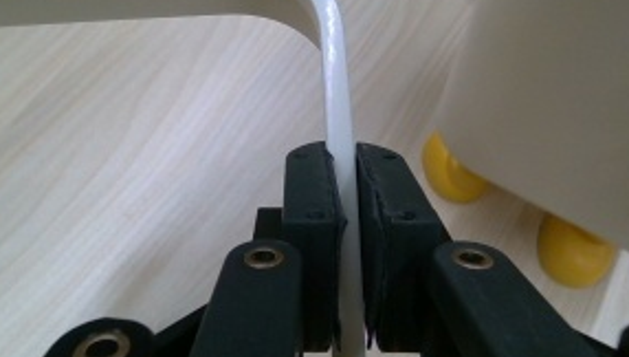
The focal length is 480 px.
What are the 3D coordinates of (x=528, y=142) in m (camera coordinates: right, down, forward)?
(0.077, -0.013, 0.173)

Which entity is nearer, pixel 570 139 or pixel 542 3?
pixel 542 3

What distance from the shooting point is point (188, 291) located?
0.256 m

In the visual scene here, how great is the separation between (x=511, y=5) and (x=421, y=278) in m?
0.095

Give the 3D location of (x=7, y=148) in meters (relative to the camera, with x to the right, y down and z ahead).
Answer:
(-0.191, -0.019, 0.290)

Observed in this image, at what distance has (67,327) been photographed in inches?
9.74

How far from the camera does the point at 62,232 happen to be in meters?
0.268

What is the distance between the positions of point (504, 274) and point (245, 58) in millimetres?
279

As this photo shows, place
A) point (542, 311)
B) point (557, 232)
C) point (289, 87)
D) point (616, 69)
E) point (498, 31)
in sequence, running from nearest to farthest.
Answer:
point (542, 311) < point (616, 69) < point (498, 31) < point (557, 232) < point (289, 87)

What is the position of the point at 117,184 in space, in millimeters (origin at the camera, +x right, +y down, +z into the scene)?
(-117, 3, 281)

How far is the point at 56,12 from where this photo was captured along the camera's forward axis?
0.465 ft

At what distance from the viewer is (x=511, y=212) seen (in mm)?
278

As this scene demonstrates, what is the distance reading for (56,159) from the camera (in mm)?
287

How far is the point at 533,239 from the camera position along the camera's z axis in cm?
27.2

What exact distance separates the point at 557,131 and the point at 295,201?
4.60 inches

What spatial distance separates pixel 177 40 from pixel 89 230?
0.463ft

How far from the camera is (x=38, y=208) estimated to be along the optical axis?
274 millimetres

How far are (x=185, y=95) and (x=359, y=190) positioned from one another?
0.239m

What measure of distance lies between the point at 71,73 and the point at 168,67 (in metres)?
0.065

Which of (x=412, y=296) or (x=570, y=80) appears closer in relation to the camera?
(x=412, y=296)

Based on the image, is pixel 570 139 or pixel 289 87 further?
pixel 289 87

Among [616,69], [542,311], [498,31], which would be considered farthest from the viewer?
[498,31]

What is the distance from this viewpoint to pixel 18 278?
0.257 meters
